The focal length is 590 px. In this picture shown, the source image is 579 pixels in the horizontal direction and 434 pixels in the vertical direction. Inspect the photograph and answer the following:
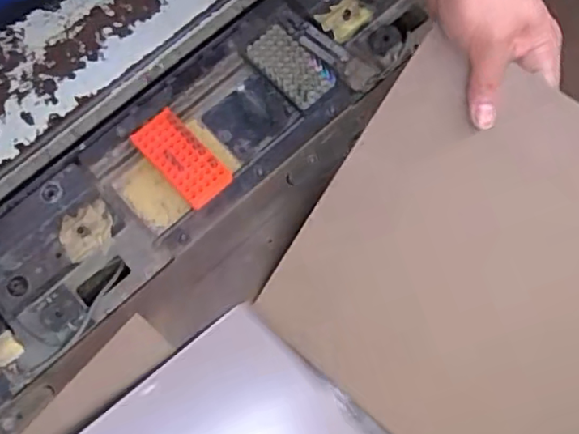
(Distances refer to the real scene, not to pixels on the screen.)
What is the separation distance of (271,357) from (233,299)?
128 mm

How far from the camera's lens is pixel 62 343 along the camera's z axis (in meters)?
0.600

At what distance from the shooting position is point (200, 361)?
691 mm

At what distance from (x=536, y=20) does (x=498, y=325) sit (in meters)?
0.302

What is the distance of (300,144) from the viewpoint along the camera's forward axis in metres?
0.664

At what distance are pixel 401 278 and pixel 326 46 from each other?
0.288 m

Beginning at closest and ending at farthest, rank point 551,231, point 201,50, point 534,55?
point 534,55, point 551,231, point 201,50

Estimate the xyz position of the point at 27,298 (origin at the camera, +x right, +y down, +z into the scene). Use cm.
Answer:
(-27.1, 8.4, 59.8)

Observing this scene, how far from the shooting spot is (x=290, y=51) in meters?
0.680

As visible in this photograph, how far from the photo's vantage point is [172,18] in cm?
63.9

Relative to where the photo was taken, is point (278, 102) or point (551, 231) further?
point (278, 102)

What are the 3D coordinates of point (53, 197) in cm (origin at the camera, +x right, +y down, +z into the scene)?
(-25.7, -2.2, 63.0)

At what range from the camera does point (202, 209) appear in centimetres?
63.1

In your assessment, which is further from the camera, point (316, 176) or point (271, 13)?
point (271, 13)

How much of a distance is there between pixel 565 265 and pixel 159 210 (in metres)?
0.414

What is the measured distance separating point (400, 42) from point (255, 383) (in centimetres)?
43.5

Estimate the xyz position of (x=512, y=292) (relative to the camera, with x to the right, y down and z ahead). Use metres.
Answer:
(0.214, 0.073, 0.581)

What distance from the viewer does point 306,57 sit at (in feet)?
2.227

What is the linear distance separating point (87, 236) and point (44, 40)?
218 millimetres

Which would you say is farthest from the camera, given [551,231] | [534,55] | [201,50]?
[201,50]

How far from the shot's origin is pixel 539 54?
417mm

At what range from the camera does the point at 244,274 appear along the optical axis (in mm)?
607

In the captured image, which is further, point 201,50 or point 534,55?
point 201,50
